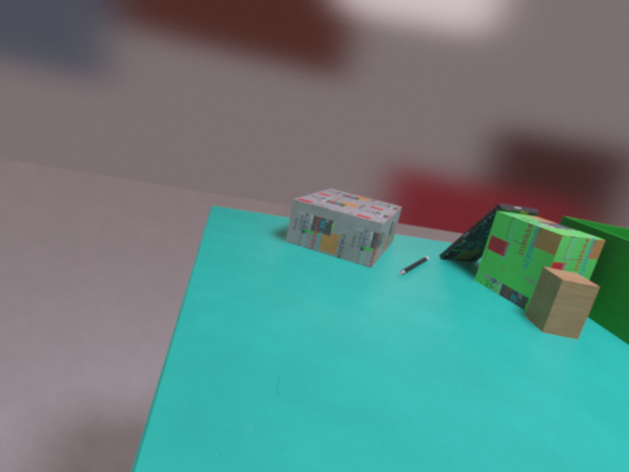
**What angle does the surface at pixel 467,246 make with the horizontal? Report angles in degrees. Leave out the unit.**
52

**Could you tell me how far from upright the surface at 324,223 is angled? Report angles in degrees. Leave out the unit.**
0

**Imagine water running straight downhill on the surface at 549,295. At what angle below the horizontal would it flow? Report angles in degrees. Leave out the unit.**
90

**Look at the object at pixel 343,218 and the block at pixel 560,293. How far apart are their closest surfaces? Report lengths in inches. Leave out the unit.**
7

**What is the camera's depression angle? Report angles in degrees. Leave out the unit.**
15

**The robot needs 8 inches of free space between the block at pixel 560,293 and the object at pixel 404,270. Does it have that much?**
no

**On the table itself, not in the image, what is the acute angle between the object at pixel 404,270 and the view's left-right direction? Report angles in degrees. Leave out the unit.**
58

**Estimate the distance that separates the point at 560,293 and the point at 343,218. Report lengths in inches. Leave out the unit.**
10

